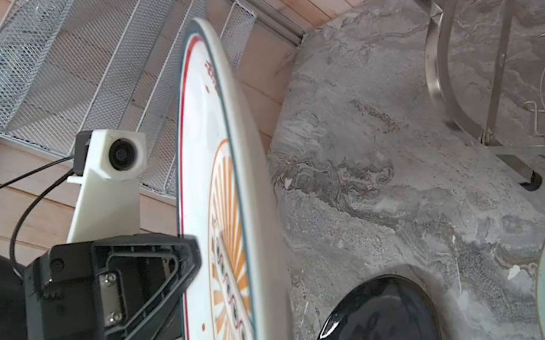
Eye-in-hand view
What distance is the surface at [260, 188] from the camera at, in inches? 3
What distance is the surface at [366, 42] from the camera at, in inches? 24
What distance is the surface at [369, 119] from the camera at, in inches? 22
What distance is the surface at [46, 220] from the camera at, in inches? 26
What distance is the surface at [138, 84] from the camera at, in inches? 26
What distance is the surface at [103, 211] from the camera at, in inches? 10
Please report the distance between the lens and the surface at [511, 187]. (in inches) 13
